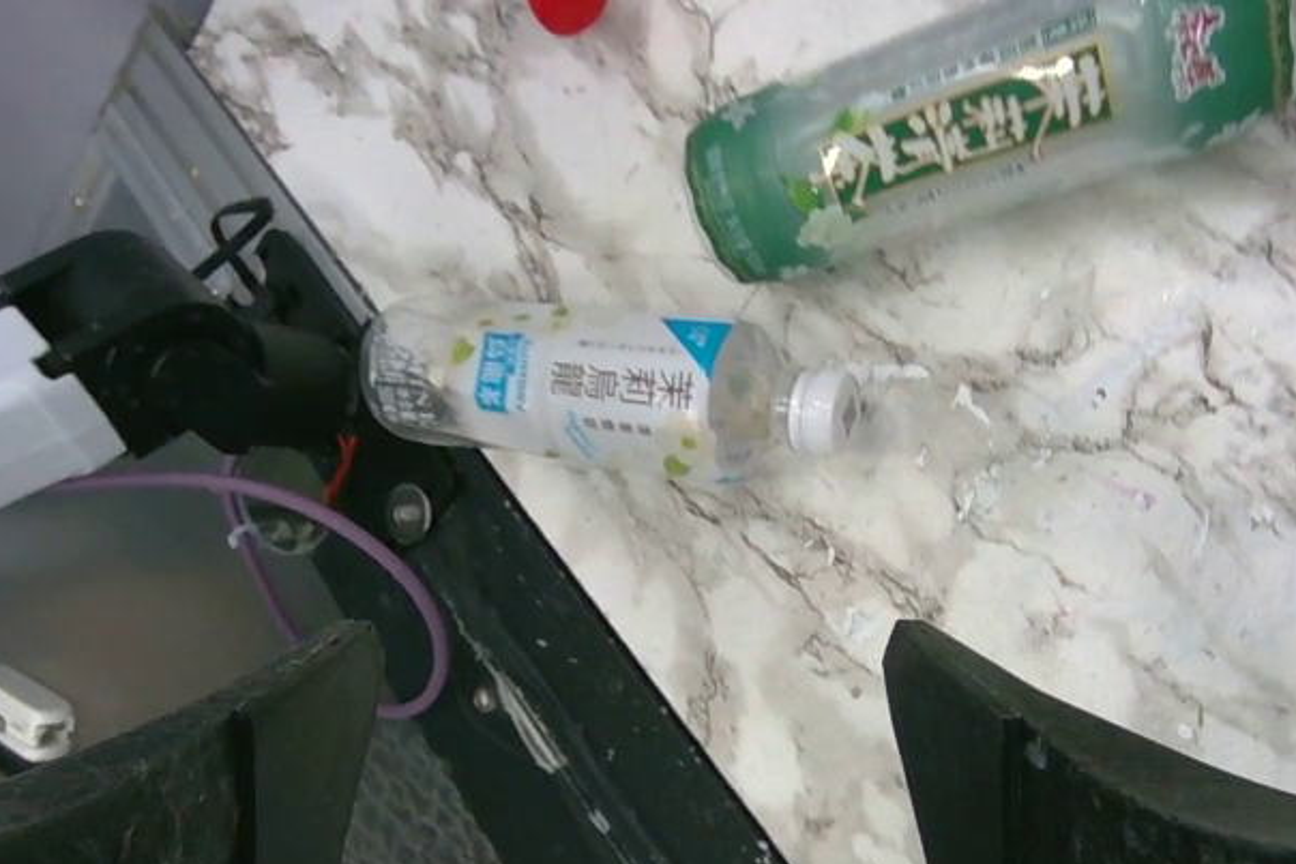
Before I pick it up, is the white-label bottle at (591, 391) wider than 10cm? (Y/N)
=> N
What's the depth of the white-label bottle at (591, 391) in this frame (cm)? Leave out the unit.
=> 34.1
Say the depth of the green tea bottle at (988, 127). (Unit: cm) Leave out the unit.
=> 27.4
What distance separates the green tea bottle at (988, 127) from the white-label bottle at (591, 391) (cm)? Leave out the unit.
=> 15.6
